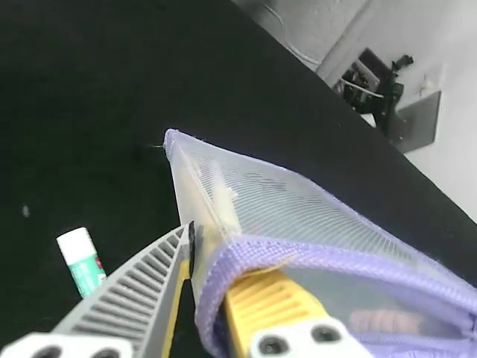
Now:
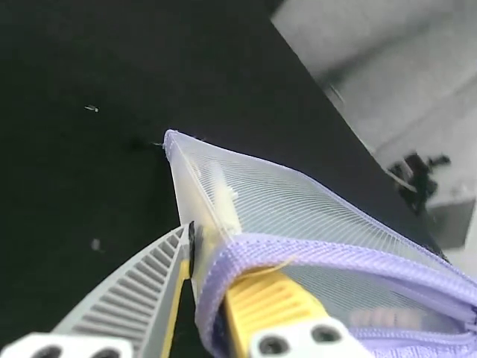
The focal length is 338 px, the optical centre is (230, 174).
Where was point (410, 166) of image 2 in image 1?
[374, 73]
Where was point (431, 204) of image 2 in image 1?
[399, 106]
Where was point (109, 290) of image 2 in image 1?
on the gripper
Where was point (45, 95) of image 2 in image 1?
out of view
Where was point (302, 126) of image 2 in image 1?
[227, 48]
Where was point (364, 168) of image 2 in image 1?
[300, 78]
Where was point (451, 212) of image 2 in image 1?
[419, 109]
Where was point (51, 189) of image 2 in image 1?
out of view
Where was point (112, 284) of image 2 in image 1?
on the gripper
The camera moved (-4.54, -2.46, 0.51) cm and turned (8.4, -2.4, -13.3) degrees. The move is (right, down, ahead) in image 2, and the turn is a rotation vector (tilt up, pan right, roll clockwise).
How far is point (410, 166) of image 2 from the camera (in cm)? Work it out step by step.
Same point in image 1: (374, 73)
Lens distortion: small
Corrected for the turn = (374, 73) rotated by (-8.4, 2.4, 13.3) degrees = (401, 160)
Disparity in x = 401 - 410 = -9 px, too small to triangulate
Estimated depth ≈ 195.8 cm
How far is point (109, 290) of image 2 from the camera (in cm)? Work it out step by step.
Same point in image 1: it moves with the camera, so can't triangulate
Estimated depth ≈ 9.3 cm
